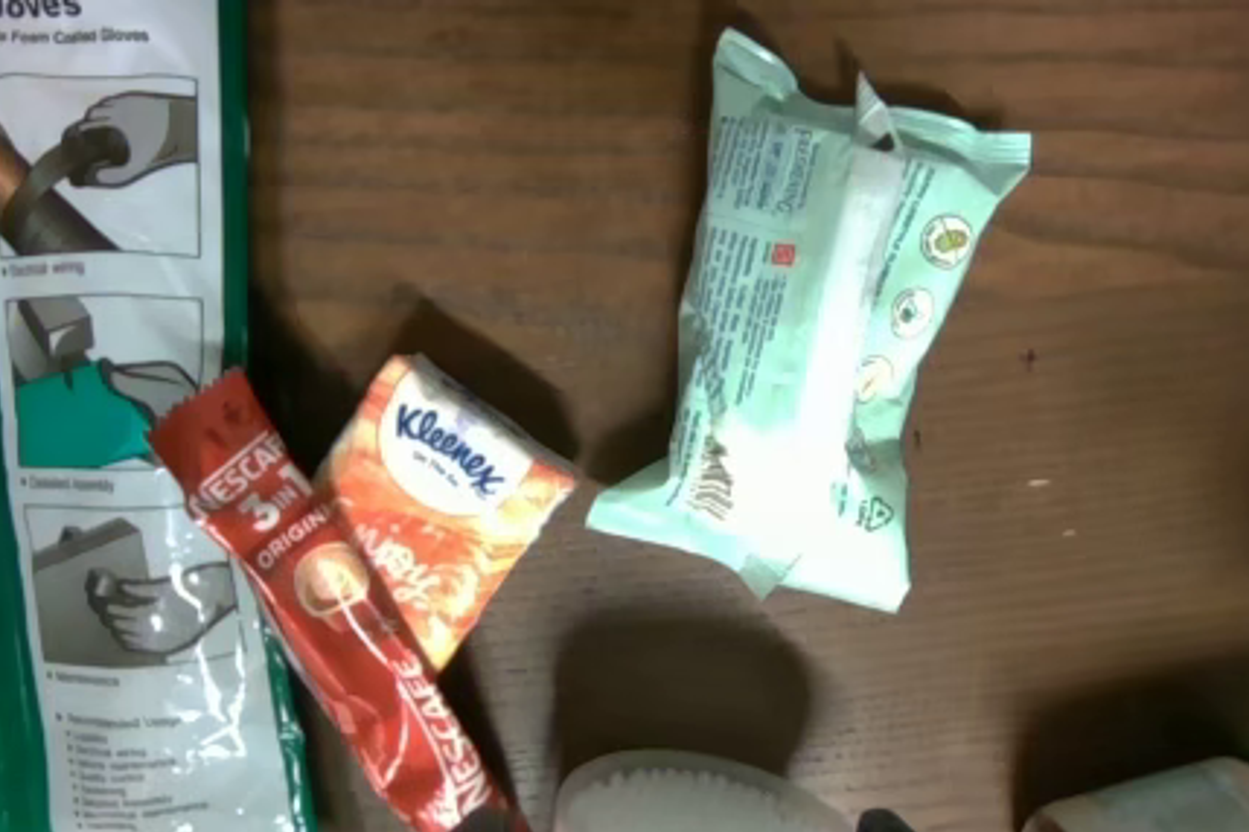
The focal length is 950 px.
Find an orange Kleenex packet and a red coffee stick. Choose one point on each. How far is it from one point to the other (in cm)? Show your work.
Orange Kleenex packet: at (449, 490), depth ≈ 22.5 cm
Red coffee stick: at (254, 507), depth ≈ 20.5 cm
Gap across the image ≈ 3.8 cm
Depth gap = 22.5 − 20.5 = 2.0 cm
Distance = √(gap across the image² + depth gap²) = √(3.8² + 2.0²) = 4.3 cm
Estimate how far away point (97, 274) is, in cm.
20.8
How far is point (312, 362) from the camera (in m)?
0.247
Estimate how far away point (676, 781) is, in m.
0.253
